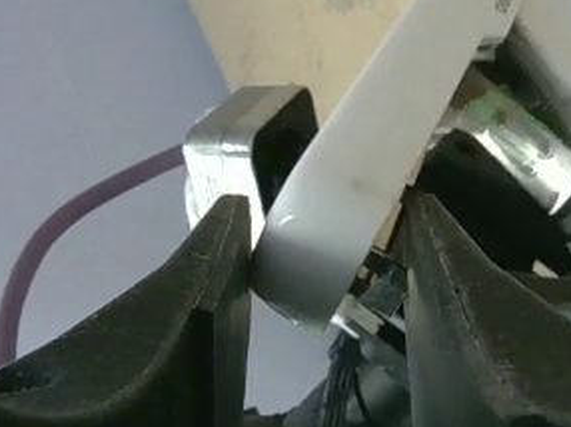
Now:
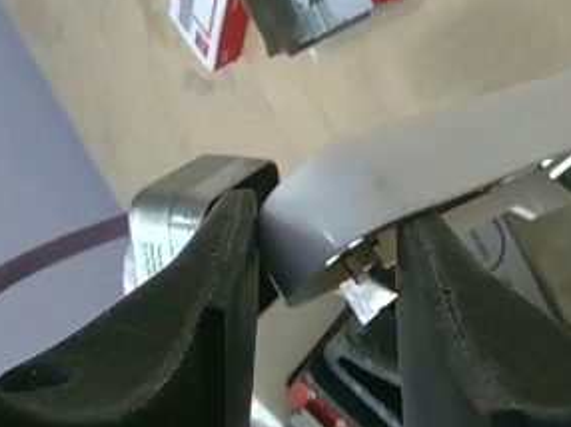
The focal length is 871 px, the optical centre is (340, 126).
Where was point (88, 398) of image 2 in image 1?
on the gripper
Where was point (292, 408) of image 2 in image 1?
hidden
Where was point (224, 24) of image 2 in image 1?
out of view
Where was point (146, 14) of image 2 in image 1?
out of view
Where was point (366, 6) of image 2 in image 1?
out of view
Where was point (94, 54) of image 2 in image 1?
out of view
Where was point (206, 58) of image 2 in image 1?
out of view
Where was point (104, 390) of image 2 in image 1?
on the gripper
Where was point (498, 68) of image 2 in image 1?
out of view
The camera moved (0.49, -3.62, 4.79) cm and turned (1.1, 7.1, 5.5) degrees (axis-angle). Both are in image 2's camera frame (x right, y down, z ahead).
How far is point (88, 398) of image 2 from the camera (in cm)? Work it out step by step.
Same point in image 1: it moves with the camera, so can't triangulate
Estimated depth ≈ 6.8 cm
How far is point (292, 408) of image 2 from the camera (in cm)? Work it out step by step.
Same point in image 1: hidden, so can't triangulate
Estimated depth ≈ 21.3 cm
